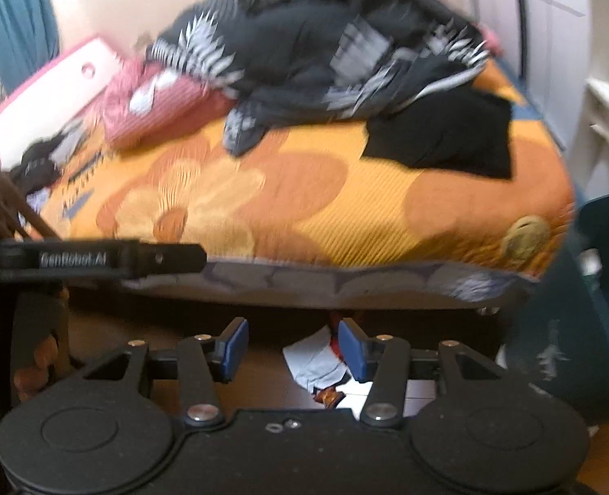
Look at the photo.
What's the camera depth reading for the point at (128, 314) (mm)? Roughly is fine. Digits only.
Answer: 889
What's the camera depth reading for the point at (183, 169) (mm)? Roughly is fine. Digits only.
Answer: 562
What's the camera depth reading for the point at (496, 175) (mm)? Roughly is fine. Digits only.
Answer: 329
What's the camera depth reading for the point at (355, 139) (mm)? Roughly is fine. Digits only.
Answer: 458
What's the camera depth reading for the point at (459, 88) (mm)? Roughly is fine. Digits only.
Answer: 383
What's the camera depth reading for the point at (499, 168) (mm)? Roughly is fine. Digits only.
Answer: 326
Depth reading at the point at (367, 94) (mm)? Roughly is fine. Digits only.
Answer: 457
